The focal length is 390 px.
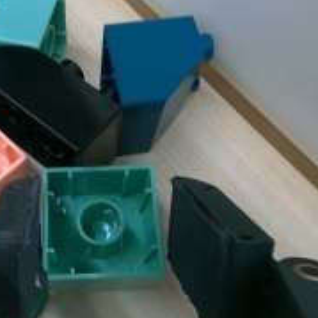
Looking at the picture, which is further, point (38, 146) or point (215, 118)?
point (215, 118)

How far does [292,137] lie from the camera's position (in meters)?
0.138

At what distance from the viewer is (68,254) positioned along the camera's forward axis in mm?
93

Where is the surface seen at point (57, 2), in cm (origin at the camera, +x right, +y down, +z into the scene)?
(-3.5, -5.4, 13.3)

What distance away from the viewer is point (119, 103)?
112 mm

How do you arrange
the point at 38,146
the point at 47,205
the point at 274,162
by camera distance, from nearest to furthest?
the point at 47,205 < the point at 38,146 < the point at 274,162

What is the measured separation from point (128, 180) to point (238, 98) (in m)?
0.066

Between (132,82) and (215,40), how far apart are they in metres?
0.039

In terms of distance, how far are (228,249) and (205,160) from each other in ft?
0.226

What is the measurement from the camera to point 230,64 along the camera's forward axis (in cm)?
14.0

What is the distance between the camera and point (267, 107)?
138mm

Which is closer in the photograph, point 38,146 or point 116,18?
point 38,146

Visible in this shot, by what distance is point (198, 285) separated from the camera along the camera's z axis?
3.39 inches

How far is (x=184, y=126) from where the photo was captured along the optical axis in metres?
0.147

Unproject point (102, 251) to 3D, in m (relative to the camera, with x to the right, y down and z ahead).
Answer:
(-0.014, 0.022, 0.092)

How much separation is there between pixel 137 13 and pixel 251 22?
0.063m

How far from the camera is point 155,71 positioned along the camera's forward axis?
118 mm

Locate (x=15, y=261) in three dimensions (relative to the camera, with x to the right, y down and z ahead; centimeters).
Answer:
(-2.6, 1.9, 6.6)

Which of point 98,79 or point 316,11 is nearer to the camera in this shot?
point 316,11

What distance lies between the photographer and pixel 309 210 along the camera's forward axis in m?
0.141

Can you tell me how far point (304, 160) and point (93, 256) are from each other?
81mm

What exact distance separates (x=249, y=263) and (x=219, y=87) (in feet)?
0.297

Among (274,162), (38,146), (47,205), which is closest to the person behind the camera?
(47,205)
